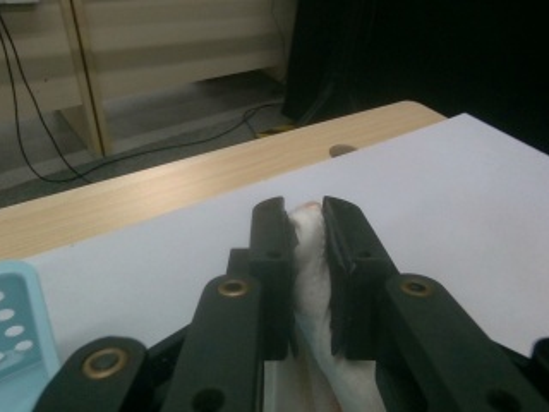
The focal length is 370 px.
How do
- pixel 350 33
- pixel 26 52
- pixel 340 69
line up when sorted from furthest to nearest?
1. pixel 340 69
2. pixel 350 33
3. pixel 26 52

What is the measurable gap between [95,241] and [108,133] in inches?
49.75

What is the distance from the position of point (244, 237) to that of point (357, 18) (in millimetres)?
1225

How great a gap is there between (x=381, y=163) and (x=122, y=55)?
1170 millimetres

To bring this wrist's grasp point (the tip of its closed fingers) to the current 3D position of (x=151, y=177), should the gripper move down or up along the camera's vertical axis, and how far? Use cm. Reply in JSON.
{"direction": "up", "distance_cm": 4.0}

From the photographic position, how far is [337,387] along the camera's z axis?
78 mm

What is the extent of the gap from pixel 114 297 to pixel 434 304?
26.5 centimetres

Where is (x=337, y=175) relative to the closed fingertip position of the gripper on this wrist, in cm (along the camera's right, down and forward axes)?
(6.5, -4.2, 31.9)

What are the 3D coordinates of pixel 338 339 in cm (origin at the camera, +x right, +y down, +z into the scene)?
(1.3, 2.8, 7.8)

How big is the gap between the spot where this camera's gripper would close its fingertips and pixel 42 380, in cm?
21.0

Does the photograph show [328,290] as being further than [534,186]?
No

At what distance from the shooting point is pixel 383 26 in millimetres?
1288

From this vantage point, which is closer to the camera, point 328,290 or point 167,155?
point 328,290

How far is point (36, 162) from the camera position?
137.6 cm

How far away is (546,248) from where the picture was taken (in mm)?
384

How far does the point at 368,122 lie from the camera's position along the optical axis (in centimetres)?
58.8

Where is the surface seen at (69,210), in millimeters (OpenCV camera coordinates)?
(-204, 4, 365)

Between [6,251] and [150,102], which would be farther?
[150,102]

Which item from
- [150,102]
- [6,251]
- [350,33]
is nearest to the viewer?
[6,251]

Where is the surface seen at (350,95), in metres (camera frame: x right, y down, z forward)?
(0.304, -0.442, 1.489)

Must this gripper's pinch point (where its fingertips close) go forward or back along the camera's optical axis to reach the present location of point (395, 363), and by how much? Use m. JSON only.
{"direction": "back", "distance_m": 0.047}

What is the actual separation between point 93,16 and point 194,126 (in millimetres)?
631

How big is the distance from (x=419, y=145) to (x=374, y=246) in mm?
474

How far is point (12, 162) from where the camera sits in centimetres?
135.8

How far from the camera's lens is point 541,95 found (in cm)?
93.8

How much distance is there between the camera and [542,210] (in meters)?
0.43

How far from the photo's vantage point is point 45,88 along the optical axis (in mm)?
1182
